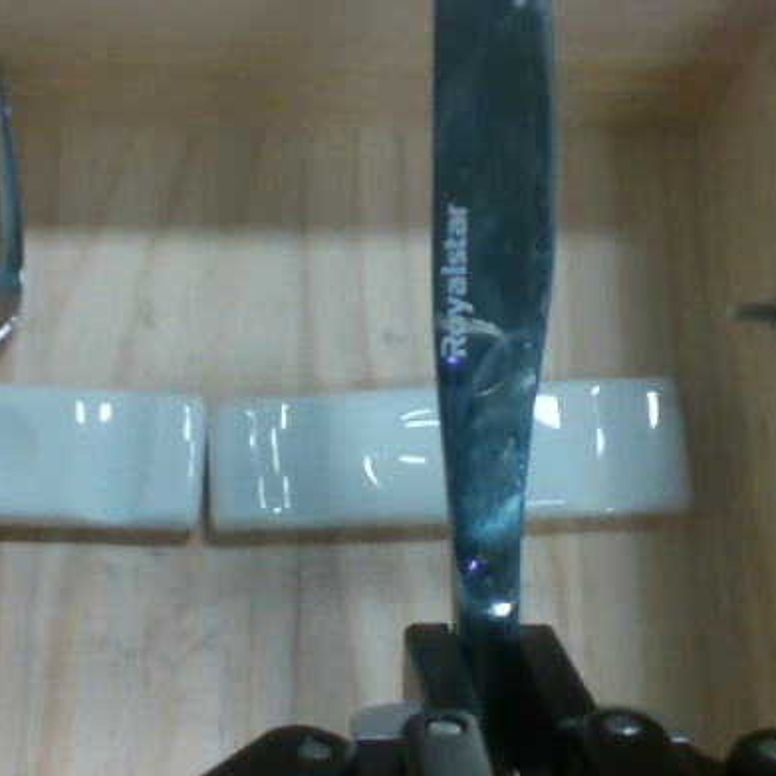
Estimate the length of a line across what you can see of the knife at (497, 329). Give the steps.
Real size: about 1.6 cm
Edges: (435, 329), (544, 329)
Apparent size = 544 - 435 = 109 px
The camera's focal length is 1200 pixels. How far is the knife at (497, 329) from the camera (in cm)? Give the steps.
Depth = focal length * real size / apparent size = 1200 * 1.6 / 109 = 17.6 cm
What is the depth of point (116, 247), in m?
0.311
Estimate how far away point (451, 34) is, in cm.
17.3
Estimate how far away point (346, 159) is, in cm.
31.7
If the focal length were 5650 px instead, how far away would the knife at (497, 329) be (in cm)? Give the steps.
Depth = focal length * real size / apparent size = 5650 * 1.6 / 109 = 82.9 cm
